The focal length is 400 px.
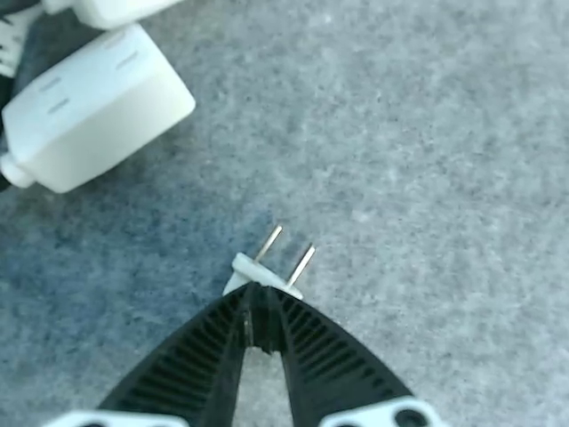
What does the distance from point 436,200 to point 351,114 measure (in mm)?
42

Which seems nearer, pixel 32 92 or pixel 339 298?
pixel 32 92

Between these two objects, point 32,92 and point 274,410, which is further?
point 274,410

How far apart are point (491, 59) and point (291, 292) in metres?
0.110

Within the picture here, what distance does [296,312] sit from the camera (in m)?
0.112

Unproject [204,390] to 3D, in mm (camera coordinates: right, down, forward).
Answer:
(-19, 37, 85)

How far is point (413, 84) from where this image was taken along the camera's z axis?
0.142 metres

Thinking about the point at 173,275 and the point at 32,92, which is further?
the point at 173,275

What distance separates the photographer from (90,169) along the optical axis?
113mm

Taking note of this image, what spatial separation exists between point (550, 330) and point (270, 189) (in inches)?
4.32

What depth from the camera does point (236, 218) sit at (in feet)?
0.445

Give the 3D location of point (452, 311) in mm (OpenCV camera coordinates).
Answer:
(54, 34, 139)

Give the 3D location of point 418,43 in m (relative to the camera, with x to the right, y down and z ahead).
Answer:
(0.043, -0.061, 0.143)

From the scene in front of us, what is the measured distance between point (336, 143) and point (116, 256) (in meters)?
0.083

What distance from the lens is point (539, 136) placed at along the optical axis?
5.69 inches

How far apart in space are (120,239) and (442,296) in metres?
0.110

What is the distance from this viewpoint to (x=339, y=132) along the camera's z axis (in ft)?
0.458

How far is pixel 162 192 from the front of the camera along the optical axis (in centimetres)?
13.4

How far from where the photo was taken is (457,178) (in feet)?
0.464

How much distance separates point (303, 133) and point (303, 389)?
8.4 cm

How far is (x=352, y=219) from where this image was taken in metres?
0.138
